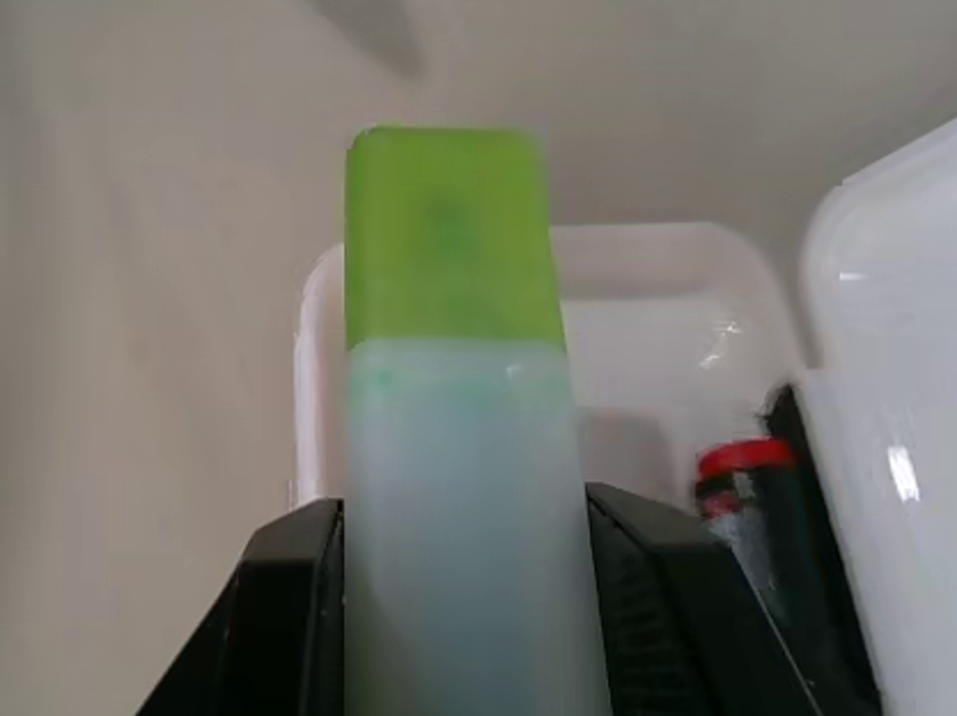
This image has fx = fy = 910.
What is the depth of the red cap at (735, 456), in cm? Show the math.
Real size ≈ 1.7 cm
Edge pixels: (699, 463), (789, 448)
Size in pixels = sqrt((789 - 699)^2 + (463 - 448)^2) = 91 px
Depth = focal length * real size / size in pixels = 910 * 1.7 / 91 = 17.0 cm
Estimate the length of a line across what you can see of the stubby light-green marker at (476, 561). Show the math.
Real size ≈ 2.3 cm
Edge pixels: (347, 561), (590, 561)
Size in pixels = 590 - 347 = 243 px
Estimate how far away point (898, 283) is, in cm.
18.0
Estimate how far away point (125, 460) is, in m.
0.178
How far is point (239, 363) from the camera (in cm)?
18.5
